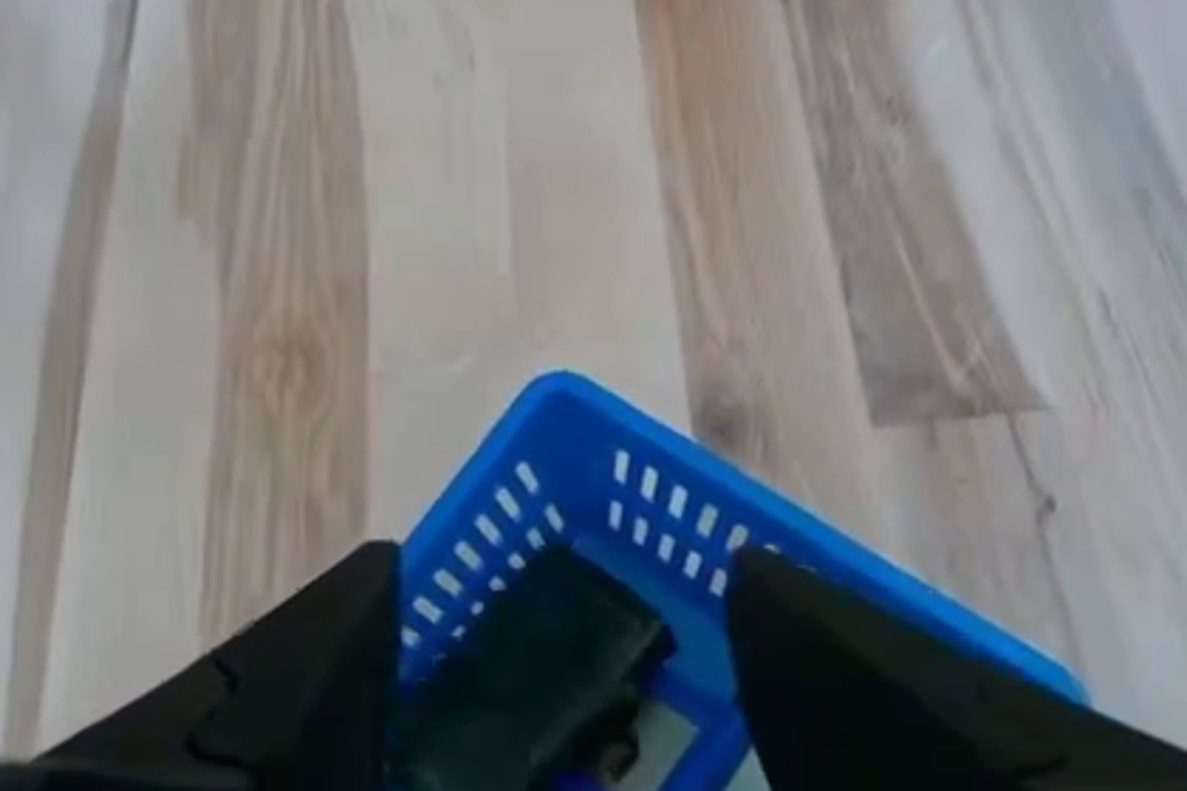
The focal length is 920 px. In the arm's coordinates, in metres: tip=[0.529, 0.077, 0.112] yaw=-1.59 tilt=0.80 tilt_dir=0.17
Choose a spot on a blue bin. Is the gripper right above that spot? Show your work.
Blue bin: pixel (583, 478)
Going straight down, the gripper lands at: (616, 685)
Gap right in the picture ≈ -0.004 m
Gap up in the picture ≈ 0.045 m
Picture right, in the arm's axes = (cos(yaw), sin(yaw)) = (cos(-1.59), sin(-1.59)) = (-0.019, -1.000)
Picture up, in the arm's axes = (-sin(yaw), cos(yaw)) = (1.000, -0.019)
Move = gap right × picture right + gap up × picture up = -0.004 × (-0.019, -1.000) + 0.045 × (1.000, -0.019) = (0.045, 0.003) m
Goal = tip + move = (0.529, 0.077) + (0.045, 0.003) = (0.574, 0.080) m
Length of the move = √(0.045² + 0.003²) = 0.045 m
Lined up (within 0.02 m)? 0.045 ≥ 0.02, so no
